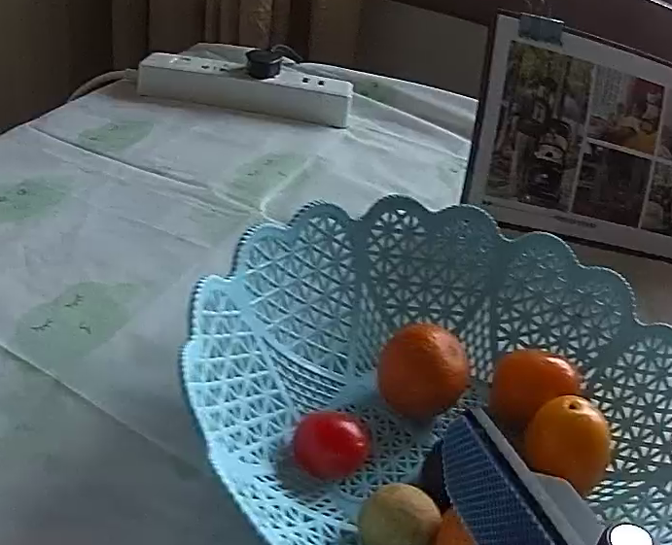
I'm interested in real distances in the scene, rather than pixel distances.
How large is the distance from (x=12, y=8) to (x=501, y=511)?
31.32 inches

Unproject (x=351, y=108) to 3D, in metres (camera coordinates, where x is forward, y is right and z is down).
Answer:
(0.541, 0.018, -0.151)

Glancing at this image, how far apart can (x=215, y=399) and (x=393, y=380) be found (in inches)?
2.95

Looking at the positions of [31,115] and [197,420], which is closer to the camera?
[197,420]

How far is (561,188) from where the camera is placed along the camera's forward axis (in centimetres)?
40.4

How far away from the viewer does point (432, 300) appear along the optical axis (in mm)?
292

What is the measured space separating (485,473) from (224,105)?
0.44m

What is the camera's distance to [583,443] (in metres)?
0.20

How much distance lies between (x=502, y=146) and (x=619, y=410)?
208mm

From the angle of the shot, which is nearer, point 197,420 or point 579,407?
point 197,420

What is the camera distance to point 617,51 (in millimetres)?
374

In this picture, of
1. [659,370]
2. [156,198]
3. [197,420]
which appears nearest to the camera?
[197,420]

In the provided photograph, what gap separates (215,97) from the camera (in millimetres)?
487

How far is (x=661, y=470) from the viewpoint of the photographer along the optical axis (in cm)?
20.8

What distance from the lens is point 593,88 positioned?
1.255ft

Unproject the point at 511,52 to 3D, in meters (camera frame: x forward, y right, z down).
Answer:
(0.374, 0.124, -0.144)

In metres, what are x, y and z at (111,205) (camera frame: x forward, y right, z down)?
(0.338, -0.133, -0.040)

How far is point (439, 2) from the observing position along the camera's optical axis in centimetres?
80.5

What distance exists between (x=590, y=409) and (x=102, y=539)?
7.17 inches

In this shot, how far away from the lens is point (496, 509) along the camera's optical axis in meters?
0.10

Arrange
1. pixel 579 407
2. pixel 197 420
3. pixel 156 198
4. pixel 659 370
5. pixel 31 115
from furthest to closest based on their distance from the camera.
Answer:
pixel 31 115
pixel 156 198
pixel 659 370
pixel 579 407
pixel 197 420

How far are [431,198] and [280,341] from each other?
21.5cm

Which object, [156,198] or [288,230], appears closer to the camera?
[288,230]
